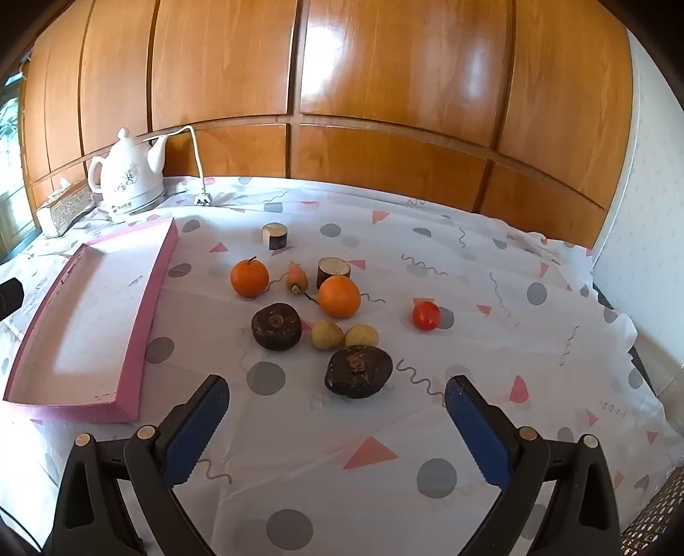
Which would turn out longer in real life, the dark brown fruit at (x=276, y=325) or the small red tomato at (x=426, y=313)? The dark brown fruit.
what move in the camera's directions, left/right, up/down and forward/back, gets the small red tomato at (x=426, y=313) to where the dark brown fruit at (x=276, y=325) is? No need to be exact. 136 millimeters to the left, then 7 millimeters down, then 35 millimeters back.
